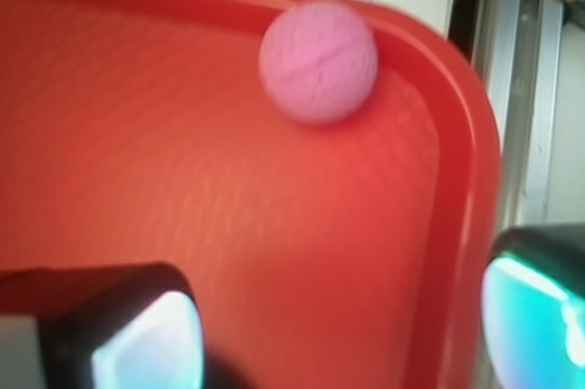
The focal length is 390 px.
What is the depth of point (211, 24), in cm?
16.3
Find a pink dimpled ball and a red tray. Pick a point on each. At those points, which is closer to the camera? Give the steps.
Pink dimpled ball: at (318, 61), depth: about 12.1 cm
Red tray: at (223, 214), depth: about 14.8 cm
Compare the depths: 12.1 < 14.8
Closer to the camera: pink dimpled ball
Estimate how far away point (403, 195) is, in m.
0.152
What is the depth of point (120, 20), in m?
0.165
